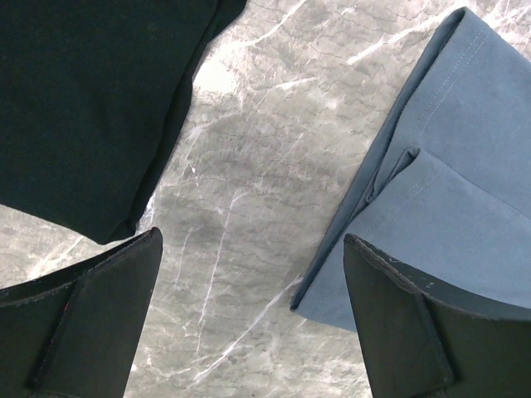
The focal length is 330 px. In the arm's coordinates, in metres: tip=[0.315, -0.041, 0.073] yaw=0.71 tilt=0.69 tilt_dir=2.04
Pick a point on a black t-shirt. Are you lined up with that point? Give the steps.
Black t-shirt: pixel (83, 99)
Where the gripper would land, going straight down: (237, 207)
Gap right in the image ≈ -0.076 m
Gap up in the image ≈ 0.063 m
Image right, in the arm's axes = (cos(yaw), sin(yaw)) = (cos(0.71), sin(0.71)) = (0.758, 0.652)
Image up, in the arm's axes = (-sin(yaw), cos(yaw)) = (-0.652, 0.758)
Move = gap right · image right + gap up · image up = -0.076 · (0.758, 0.652) + 0.063 · (-0.652, 0.758) = (-0.099, -0.002) m
Target = tip + move = (0.315, -0.041) + (-0.099, -0.002) = (0.216, -0.043) m
Distance to move = √((-0.099)² + (-0.002)²) = 0.099 m
Lined up (within 0.02 m)? 0.099 ≥ 0.02, so no
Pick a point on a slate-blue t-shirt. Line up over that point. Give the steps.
Slate-blue t-shirt: pixel (465, 166)
Where the gripper would land, going straight down: (237, 207)
Gap right in the image ≈ 0.158 m
Gap up in the image ≈ 0.027 m
Image right, in the arm's axes = (cos(yaw), sin(yaw)) = (cos(0.71), sin(0.71)) = (0.758, 0.652)
Image up, in the arm's axes = (-sin(yaw), cos(yaw)) = (-0.652, 0.758)
Move = gap right · image right + gap up · image up = 0.158 · (0.758, 0.652) + 0.027 · (-0.652, 0.758) = (0.102, 0.123) m
Target = tip + move = (0.315, -0.041) + (0.102, 0.123) = (0.417, 0.082) m
Distance to move = √(0.102² + 0.123²) = 0.160 m
Lined up already (within 0.02 m)? 0.160 ≥ 0.02, so no
